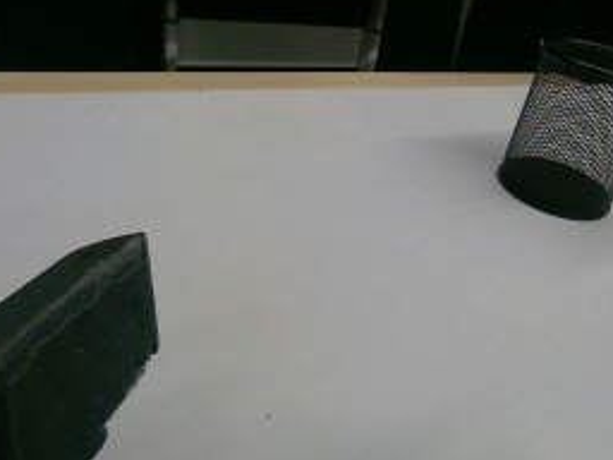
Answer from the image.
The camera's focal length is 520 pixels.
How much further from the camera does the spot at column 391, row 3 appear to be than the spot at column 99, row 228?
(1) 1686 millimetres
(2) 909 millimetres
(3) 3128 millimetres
(1) 1686 millimetres
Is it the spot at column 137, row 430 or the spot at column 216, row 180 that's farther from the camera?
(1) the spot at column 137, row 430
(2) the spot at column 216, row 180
(2) the spot at column 216, row 180
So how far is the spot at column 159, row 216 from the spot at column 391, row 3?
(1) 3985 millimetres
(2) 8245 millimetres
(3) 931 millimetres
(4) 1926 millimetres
(4) 1926 millimetres
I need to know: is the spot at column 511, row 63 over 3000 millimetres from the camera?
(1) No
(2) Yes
(1) No
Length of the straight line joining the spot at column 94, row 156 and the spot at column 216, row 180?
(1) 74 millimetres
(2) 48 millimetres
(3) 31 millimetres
(1) 74 millimetres
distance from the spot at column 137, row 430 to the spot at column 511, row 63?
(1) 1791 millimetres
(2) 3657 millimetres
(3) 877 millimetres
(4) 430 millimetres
(1) 1791 millimetres
